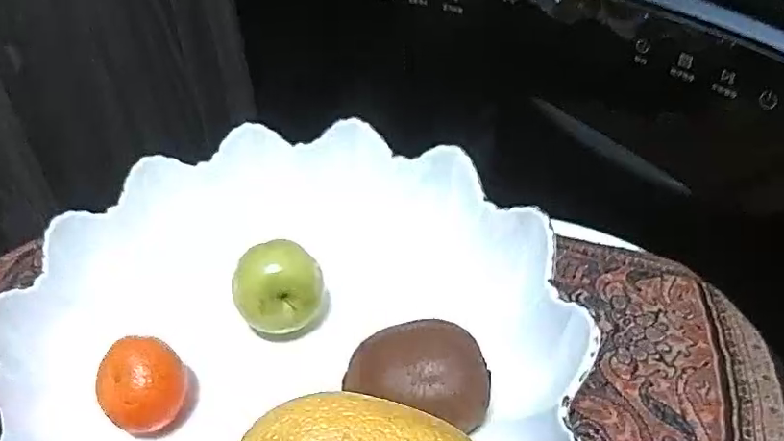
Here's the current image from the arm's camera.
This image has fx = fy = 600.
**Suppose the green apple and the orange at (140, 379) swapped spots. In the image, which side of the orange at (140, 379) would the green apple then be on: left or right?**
left

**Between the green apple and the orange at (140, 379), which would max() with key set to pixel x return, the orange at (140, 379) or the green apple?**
the green apple

